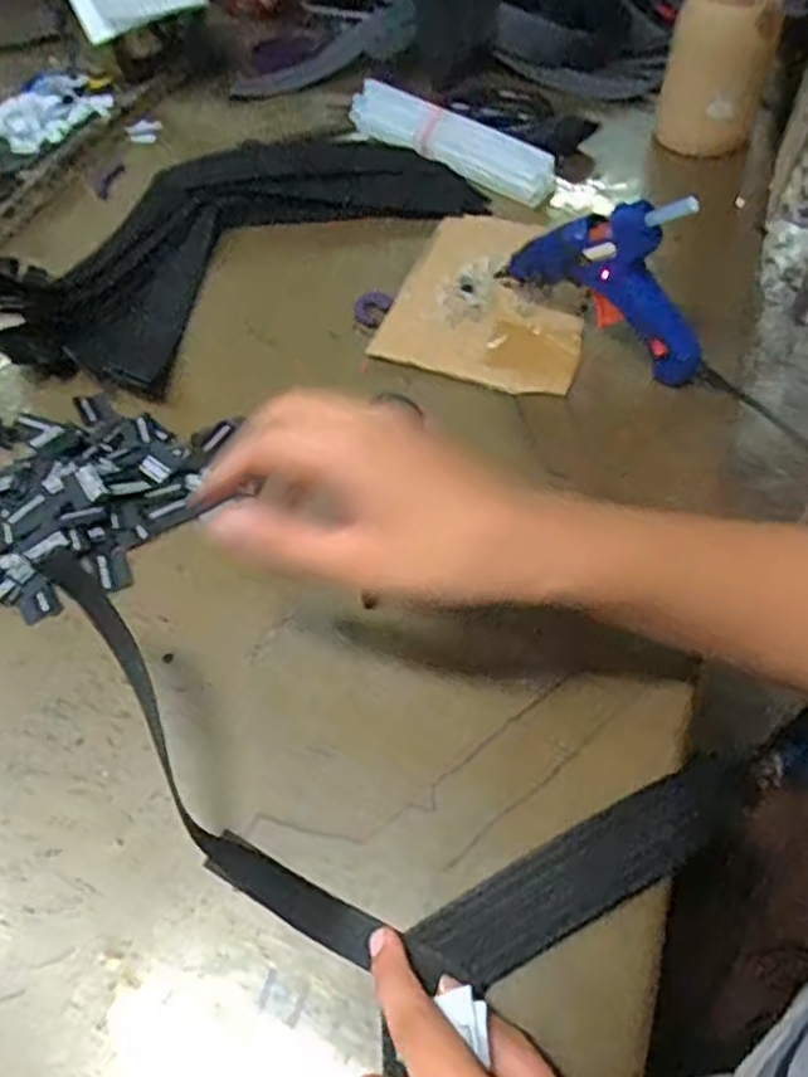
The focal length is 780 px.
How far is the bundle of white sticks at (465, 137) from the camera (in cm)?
61.3
